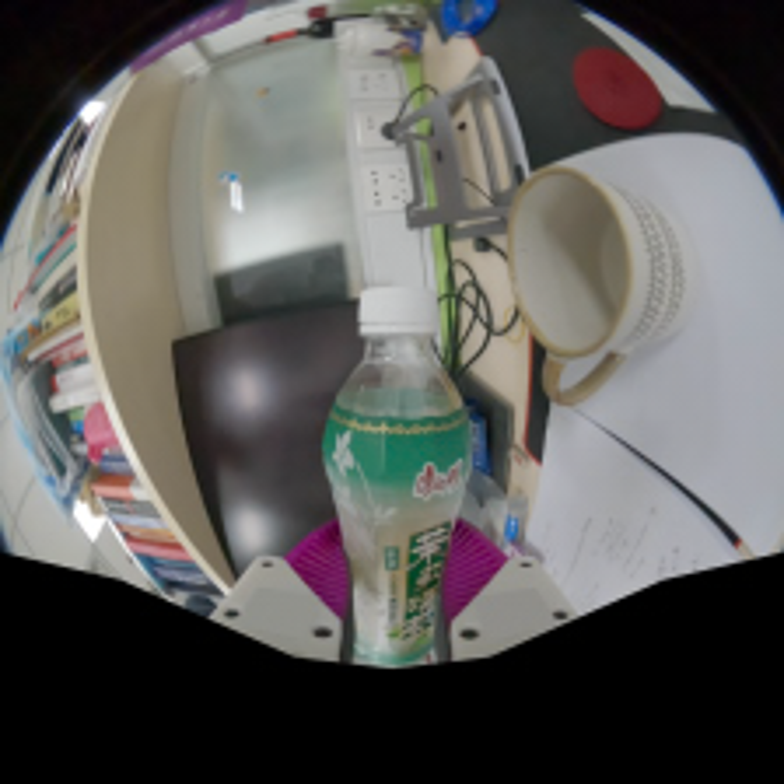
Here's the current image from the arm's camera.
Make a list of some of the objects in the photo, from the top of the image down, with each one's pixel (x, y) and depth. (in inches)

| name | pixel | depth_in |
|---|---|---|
| beige ceramic mug | [593, 264] | 5.9 |
| black monitor | [257, 397] | 16.1 |
| white paper sheet | [607, 526] | 7.6 |

